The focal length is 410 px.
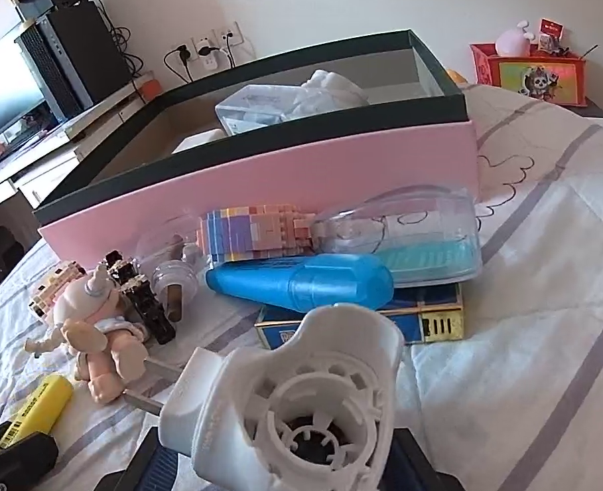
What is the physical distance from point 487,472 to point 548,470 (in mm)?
19

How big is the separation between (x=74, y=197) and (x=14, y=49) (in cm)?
150.1

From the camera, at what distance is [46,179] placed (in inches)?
41.15

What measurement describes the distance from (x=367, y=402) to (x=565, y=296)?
0.335 feet

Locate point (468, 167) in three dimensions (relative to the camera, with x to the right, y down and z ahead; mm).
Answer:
(81, -41, 188)

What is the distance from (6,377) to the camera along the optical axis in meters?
0.20

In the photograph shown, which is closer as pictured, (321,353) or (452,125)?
(321,353)

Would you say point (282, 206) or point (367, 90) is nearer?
point (282, 206)

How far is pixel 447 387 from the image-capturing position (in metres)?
0.12

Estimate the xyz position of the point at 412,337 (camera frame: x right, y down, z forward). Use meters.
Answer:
(0.040, 0.032, 0.140)

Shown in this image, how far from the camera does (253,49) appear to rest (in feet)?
4.24

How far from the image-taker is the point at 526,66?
98.2cm

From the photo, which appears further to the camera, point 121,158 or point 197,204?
point 121,158

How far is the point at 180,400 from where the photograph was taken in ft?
0.29

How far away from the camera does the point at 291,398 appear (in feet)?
0.28

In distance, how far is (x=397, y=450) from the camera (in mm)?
90

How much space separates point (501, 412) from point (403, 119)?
13.2 centimetres
